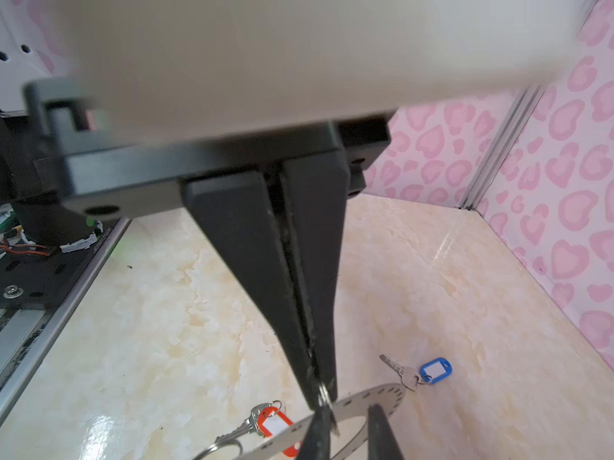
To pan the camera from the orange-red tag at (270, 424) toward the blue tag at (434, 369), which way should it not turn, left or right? left
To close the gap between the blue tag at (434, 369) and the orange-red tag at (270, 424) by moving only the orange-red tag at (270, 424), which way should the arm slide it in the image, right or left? right
